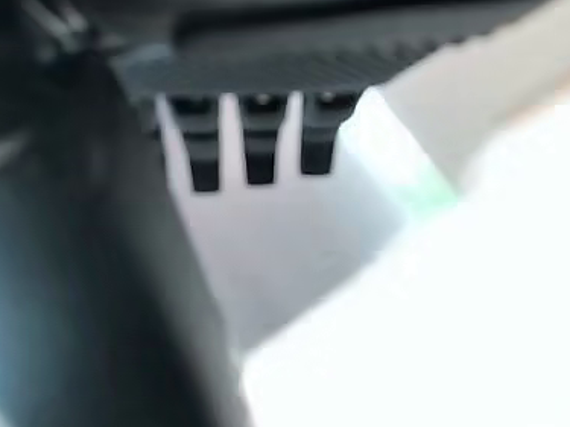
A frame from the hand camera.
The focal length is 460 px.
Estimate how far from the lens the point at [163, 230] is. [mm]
78
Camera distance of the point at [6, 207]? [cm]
6.5
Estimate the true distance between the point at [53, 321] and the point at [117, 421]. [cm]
2.1
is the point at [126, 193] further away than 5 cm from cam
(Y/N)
Y
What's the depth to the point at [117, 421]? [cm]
7.8
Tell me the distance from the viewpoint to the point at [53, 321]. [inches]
2.8
